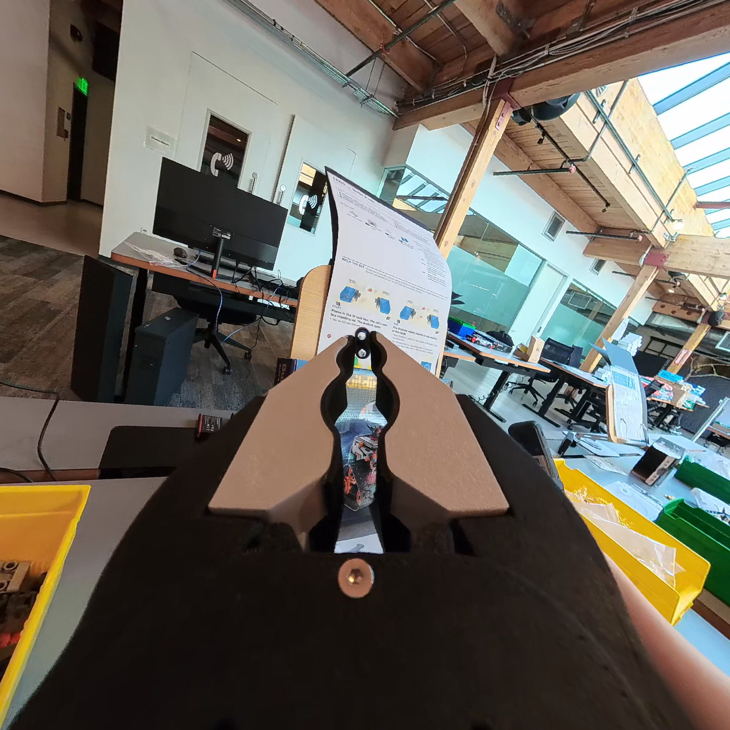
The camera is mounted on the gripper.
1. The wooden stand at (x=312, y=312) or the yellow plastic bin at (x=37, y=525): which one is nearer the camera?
The yellow plastic bin
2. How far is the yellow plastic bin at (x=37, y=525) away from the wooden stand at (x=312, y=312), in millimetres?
Around 368 mm
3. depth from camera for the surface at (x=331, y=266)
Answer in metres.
Around 0.490 m
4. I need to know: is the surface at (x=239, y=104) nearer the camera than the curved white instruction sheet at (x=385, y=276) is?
No
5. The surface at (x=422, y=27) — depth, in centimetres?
Around 317.1 cm
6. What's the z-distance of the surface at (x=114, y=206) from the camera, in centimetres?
Around 337.9 cm
